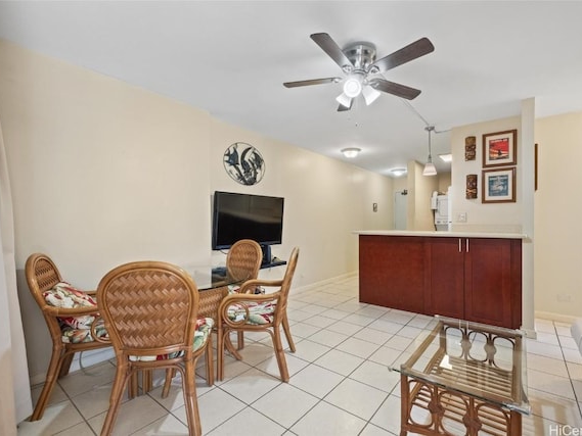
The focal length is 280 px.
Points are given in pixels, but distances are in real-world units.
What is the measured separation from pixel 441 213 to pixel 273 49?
17.1ft

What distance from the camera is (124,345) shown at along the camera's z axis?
1.50 meters

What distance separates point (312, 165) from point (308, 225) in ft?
3.39

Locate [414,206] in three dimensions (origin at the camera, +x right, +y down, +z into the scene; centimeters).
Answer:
(251, -23, 553)

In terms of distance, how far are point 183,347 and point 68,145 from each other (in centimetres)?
184

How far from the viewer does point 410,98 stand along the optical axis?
2016 millimetres

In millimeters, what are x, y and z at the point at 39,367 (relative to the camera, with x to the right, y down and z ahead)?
(-1791, 1068, 2110)

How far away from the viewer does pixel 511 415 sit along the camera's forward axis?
44.8 inches

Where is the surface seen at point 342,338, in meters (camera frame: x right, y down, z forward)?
(0.51, 1.18, 2.73)

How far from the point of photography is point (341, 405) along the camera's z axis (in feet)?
5.69

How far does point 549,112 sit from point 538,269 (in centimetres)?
180

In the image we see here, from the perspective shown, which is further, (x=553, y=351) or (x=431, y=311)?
(x=431, y=311)

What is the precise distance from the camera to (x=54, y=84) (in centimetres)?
220

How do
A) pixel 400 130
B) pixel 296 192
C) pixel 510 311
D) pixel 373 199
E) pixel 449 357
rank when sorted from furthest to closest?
pixel 373 199
pixel 296 192
pixel 400 130
pixel 510 311
pixel 449 357

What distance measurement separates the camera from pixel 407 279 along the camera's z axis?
3.38 meters

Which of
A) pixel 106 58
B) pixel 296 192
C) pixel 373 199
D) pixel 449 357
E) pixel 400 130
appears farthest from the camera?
pixel 373 199

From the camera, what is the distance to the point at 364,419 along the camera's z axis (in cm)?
161

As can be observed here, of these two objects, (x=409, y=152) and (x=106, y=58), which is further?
(x=409, y=152)

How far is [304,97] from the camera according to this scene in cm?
278

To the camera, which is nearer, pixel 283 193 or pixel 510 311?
pixel 510 311

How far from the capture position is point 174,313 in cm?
145

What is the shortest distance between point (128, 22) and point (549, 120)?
13.9 ft

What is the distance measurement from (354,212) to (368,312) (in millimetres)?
2830
